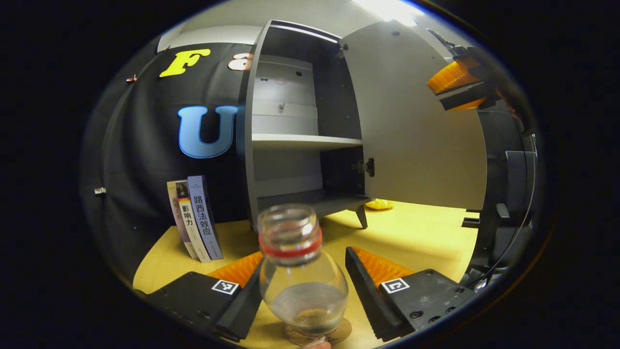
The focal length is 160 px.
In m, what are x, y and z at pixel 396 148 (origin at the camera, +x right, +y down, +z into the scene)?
(0.239, -0.090, 0.372)

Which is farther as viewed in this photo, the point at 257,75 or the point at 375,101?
the point at 257,75

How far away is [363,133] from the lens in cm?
46.9

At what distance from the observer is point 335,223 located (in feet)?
1.92

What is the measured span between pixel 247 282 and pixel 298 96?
76.8 centimetres

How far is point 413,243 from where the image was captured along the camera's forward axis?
13.70 inches

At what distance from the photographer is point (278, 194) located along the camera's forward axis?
1.987 feet

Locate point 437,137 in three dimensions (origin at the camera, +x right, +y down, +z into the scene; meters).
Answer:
(0.302, -0.104, 0.261)

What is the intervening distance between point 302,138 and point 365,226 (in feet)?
1.35

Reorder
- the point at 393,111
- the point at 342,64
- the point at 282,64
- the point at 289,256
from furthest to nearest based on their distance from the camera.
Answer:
the point at 282,64 > the point at 342,64 > the point at 393,111 > the point at 289,256

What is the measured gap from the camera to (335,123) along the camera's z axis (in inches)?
23.44

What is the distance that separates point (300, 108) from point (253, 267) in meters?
0.70

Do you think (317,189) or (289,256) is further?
(317,189)

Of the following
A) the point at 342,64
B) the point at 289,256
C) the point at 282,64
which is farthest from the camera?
the point at 282,64

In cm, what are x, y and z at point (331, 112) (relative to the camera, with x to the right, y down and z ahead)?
(9.4, -30.9, 60.4)

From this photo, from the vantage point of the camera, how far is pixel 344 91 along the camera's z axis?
51.2cm

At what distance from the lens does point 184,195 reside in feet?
0.85

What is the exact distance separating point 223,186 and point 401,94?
78.6 centimetres

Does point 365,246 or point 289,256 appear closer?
point 289,256

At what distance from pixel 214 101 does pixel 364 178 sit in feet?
2.63

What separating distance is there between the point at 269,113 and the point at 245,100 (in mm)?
333

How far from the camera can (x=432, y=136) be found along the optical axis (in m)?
0.27

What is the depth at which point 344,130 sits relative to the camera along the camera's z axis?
557 millimetres
